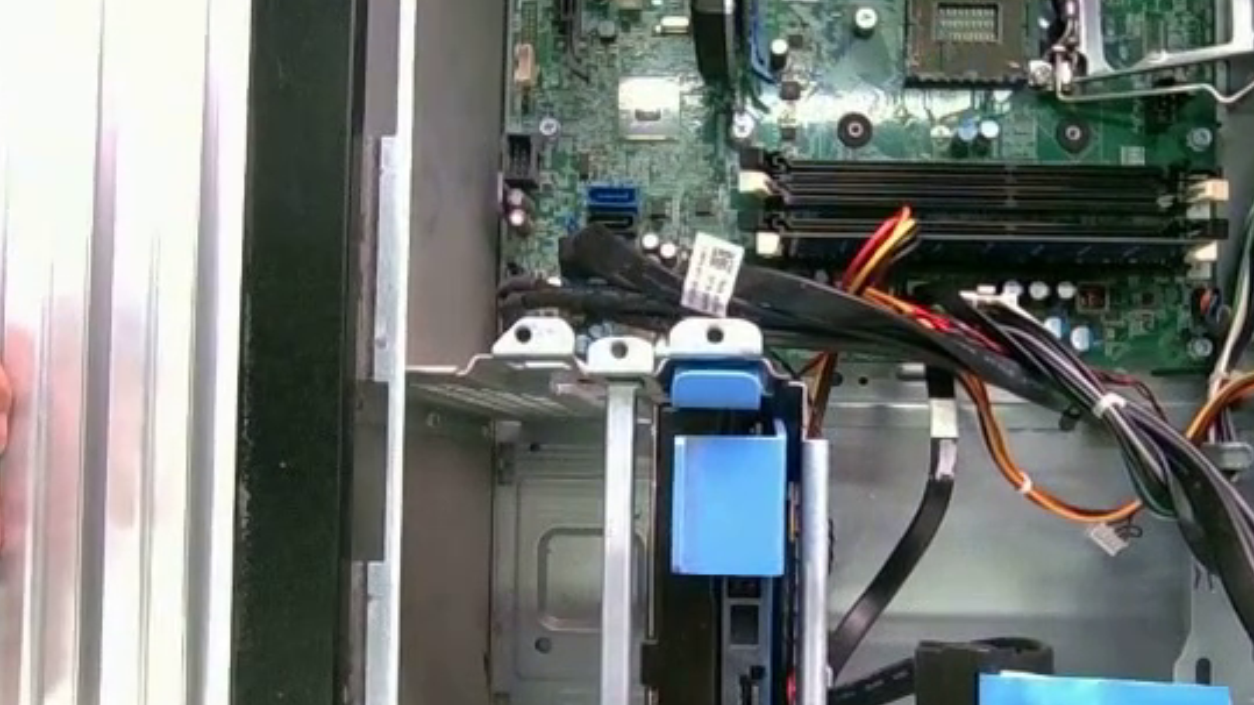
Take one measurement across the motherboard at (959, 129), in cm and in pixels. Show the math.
Real size: about 24.2 cm
Edges: (508, 129), (1215, 129)
Size in the image = 1215 - 508 = 707 px
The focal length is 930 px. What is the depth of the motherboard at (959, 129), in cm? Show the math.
Distance = focal length * real size / size in the image = 930 * 24.2 / 707 = 31.8 cm
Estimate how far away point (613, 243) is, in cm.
25.6
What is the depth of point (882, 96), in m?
0.316
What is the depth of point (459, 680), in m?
0.280
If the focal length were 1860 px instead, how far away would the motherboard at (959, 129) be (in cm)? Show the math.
Distance = focal length * real size / size in the image = 1860 * 24.2 / 707 = 63.7 cm
